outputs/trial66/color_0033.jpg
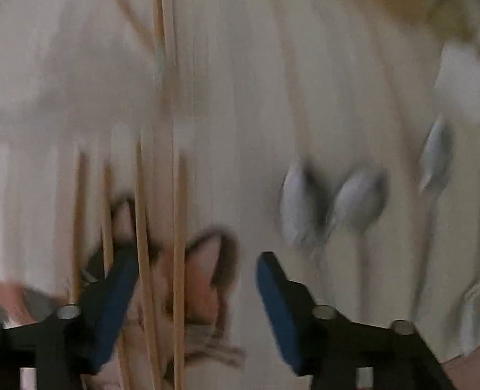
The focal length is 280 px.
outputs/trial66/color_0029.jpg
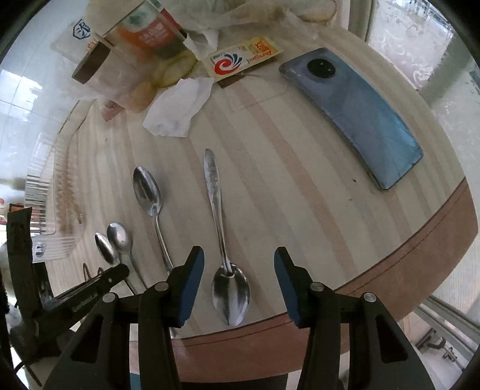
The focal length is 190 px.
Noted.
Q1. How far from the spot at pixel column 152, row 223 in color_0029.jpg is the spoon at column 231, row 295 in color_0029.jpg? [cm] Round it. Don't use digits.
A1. Eleven centimetres.

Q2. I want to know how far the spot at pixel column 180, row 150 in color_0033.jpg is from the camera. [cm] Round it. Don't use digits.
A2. Eighteen centimetres.

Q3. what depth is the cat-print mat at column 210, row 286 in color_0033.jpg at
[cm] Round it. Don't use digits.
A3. Seventeen centimetres.

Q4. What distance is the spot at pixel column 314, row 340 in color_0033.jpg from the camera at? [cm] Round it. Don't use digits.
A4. Eight centimetres.

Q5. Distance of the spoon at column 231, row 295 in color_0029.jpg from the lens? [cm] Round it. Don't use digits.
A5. Fourteen centimetres.

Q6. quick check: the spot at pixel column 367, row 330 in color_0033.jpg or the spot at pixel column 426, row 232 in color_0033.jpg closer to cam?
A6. The spot at pixel column 367, row 330 in color_0033.jpg.

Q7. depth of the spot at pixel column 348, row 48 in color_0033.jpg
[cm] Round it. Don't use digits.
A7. Nineteen centimetres.

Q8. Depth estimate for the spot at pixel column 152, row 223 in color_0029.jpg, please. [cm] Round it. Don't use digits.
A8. Eighteen centimetres.

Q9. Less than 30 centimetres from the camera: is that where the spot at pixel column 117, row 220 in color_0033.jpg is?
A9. Yes.

